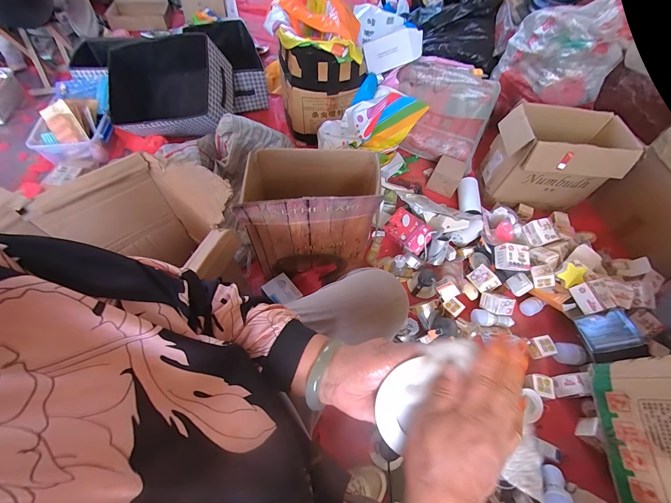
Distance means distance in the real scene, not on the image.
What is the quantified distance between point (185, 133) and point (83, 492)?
1319 millimetres

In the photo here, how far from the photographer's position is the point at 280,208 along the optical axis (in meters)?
0.578

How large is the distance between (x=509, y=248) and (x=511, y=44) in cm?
99.0

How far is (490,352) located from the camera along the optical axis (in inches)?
10.01

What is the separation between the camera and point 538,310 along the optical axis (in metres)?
0.925

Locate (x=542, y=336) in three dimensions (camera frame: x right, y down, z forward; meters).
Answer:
(0.621, 0.254, 0.869)

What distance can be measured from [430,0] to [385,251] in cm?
214.3

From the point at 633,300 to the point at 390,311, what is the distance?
911 millimetres

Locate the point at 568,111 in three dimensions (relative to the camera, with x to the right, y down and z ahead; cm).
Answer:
(85.4, -51.3, 106.2)

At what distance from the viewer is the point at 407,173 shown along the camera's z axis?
126.4 cm

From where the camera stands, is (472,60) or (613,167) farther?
(472,60)

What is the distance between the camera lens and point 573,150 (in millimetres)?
936

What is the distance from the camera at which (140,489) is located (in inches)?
6.11

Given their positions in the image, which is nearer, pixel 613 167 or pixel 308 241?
pixel 308 241

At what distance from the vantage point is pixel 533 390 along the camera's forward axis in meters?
0.777

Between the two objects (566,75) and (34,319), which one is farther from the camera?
(566,75)

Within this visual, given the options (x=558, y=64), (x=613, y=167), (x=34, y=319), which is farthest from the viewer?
(x=558, y=64)

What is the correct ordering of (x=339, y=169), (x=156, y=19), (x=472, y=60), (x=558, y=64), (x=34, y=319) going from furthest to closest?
(x=156, y=19) > (x=472, y=60) > (x=558, y=64) > (x=339, y=169) > (x=34, y=319)

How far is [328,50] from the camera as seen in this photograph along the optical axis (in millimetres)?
927

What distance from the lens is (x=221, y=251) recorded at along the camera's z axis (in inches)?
22.44

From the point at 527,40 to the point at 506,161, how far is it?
0.604 metres

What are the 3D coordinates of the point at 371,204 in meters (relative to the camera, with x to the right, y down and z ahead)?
(0.075, -0.099, 0.602)

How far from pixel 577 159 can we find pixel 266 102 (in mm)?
1305
